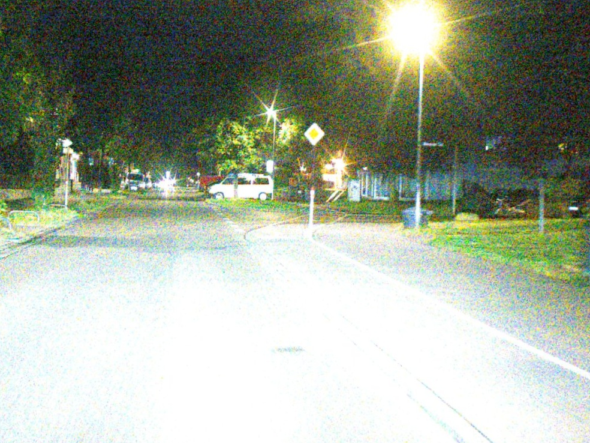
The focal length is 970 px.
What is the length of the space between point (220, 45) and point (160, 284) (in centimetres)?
5825

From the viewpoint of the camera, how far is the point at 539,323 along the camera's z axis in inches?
438

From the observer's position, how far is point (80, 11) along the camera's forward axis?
153 feet

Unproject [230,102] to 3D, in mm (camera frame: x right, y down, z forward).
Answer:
(-4882, -8515, 72711)

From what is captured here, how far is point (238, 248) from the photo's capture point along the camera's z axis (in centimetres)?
2229

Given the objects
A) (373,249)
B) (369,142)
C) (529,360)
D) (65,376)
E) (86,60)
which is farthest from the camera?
(369,142)

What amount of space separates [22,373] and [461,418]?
3.43m

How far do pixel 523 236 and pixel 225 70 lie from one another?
45.0 meters

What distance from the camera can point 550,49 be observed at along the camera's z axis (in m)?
49.3

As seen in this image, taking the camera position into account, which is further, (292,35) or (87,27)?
(292,35)

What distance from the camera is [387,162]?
60.4 meters

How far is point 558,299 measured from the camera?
13.6 metres

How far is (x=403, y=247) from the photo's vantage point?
77.5 feet

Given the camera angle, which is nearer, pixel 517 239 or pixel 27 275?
pixel 27 275

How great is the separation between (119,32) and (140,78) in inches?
95.8

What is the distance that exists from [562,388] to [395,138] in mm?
43882

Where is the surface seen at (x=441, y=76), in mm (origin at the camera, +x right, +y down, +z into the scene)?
(7278, -6922, 49021)

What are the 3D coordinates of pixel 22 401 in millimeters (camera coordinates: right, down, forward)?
(-1899, 1198, 6660)

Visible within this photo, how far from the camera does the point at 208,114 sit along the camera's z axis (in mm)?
69401

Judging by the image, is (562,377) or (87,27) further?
(87,27)

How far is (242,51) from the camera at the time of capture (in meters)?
71.2

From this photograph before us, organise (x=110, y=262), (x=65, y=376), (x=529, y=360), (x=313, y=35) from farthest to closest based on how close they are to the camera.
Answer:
(x=313, y=35), (x=110, y=262), (x=529, y=360), (x=65, y=376)

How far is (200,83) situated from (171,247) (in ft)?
162
